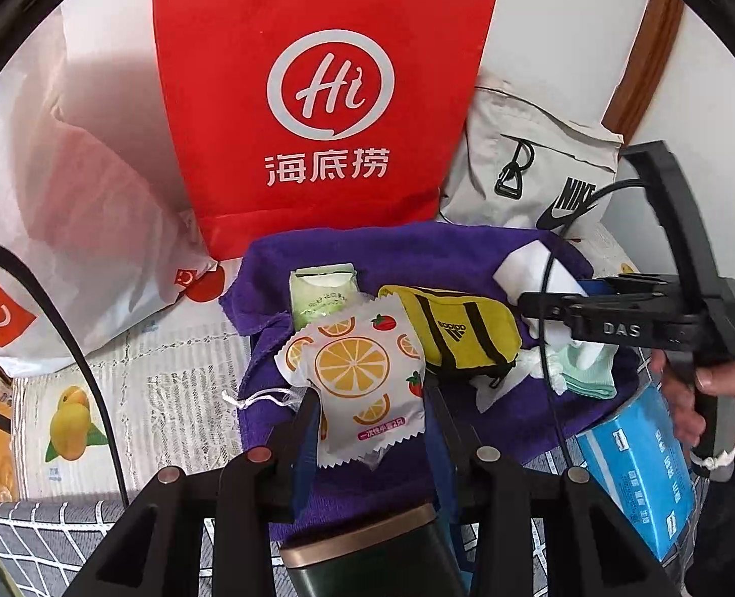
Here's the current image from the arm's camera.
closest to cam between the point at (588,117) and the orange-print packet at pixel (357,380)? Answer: the orange-print packet at pixel (357,380)
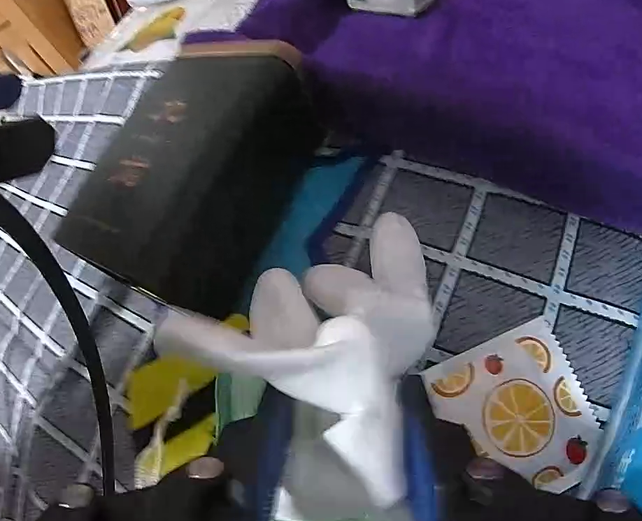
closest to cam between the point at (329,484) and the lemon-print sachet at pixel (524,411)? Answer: the point at (329,484)
